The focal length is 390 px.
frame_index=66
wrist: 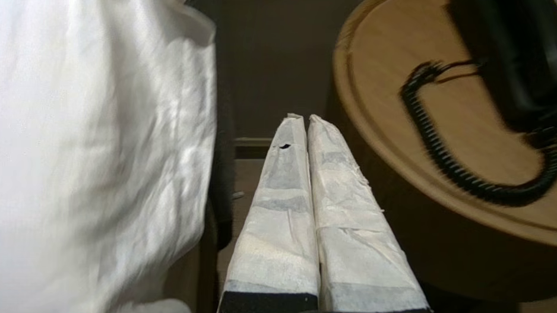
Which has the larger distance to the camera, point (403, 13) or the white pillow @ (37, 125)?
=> Point (403, 13).
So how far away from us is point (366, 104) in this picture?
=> 0.387 meters.
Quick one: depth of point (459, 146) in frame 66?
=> 0.367 meters.
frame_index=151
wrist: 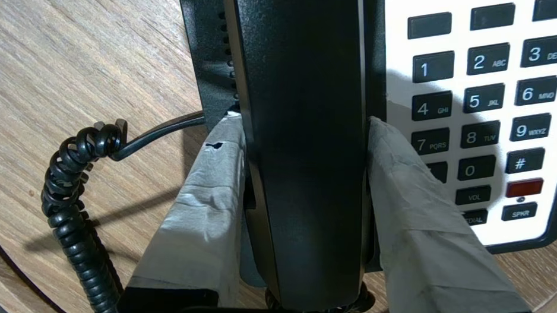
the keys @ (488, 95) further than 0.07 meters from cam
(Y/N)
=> Y.
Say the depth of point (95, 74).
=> 0.184 meters.
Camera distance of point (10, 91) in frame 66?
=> 0.250 meters.
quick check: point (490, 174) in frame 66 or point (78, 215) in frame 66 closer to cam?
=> Point (78, 215) in frame 66.
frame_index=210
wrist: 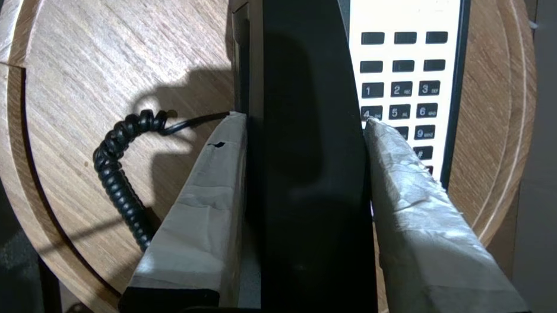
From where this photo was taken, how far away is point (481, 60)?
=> 0.298 meters.
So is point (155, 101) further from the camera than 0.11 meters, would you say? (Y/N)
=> Y.
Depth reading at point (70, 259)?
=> 0.274 meters.
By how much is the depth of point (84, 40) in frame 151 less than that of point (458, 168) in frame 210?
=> 0.136 meters.
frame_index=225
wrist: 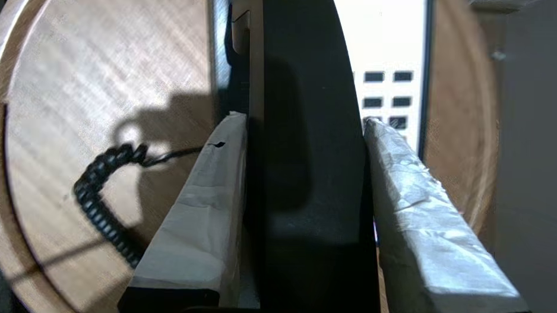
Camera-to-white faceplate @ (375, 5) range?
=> 0.250 meters.
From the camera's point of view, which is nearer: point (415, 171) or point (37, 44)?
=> Point (415, 171).
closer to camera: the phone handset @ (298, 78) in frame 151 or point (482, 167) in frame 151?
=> The phone handset @ (298, 78) in frame 151.
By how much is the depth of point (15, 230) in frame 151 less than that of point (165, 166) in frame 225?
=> 0.079 meters.
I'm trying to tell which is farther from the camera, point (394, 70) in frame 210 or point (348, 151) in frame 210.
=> Point (394, 70) in frame 210.
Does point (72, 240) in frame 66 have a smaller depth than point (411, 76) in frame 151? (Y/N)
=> N.
